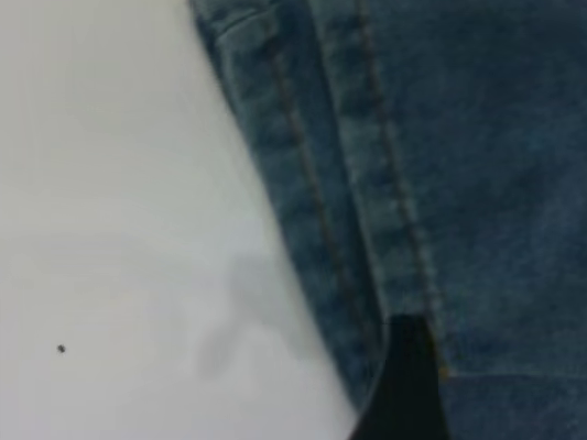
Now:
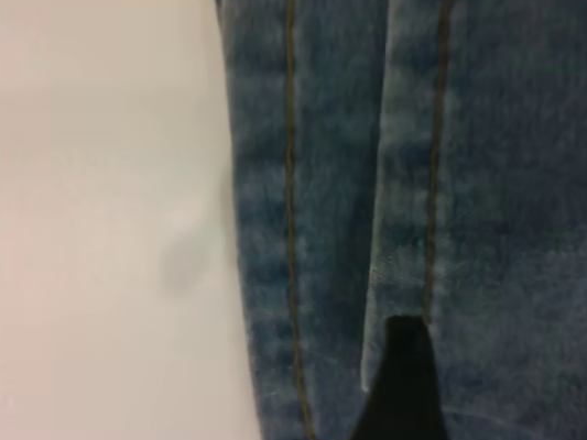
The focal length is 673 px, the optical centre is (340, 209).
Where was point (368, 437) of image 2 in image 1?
on the gripper
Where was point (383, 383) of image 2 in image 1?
on the gripper
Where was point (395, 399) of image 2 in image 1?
on the gripper
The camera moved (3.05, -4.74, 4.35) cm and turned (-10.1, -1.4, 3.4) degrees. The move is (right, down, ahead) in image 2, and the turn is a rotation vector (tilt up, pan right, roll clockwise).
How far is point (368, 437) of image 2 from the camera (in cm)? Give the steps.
Same point in image 1: it moves with the camera, so can't triangulate
Depth: about 8.8 cm
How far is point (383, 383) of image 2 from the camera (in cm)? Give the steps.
Same point in image 1: it moves with the camera, so can't triangulate
Depth: about 9.9 cm
